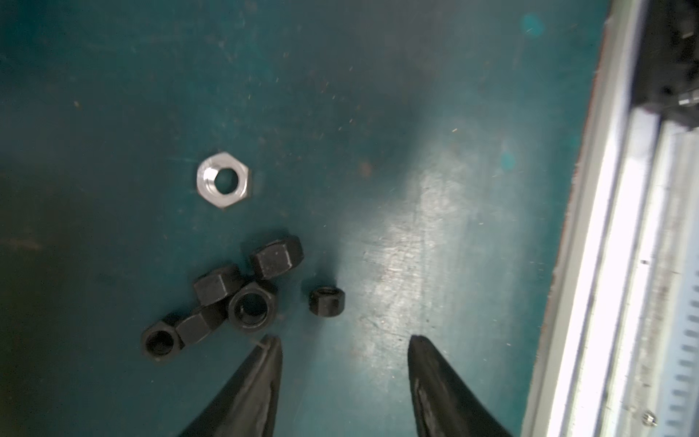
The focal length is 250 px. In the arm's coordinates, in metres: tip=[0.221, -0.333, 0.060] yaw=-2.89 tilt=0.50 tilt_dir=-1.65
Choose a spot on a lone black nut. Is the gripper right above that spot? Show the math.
Lone black nut: at (326, 301)
Where the gripper would land: (335, 315)
Offset right in the picture ≈ -0.004 m
Offset up in the picture ≈ 0.007 m
Picture right, in the arm's axes = (cos(yaw), sin(yaw)) = (cos(-2.89), sin(-2.89)) = (-0.969, -0.249)
Picture up, in the arm's axes = (-sin(yaw), cos(yaw)) = (0.249, -0.969)
Move = offset right × picture right + offset up × picture up = -0.004 × (-0.969, -0.249) + 0.007 × (0.249, -0.969) = (0.006, -0.006) m
New position = tip + move = (0.221, -0.333) + (0.006, -0.006) = (0.227, -0.339) m
Length of the move = √(0.006² + (-0.006)²) = 0.008 m
Lined up (within 0.02 m)? 0.008 < 0.02, so yes
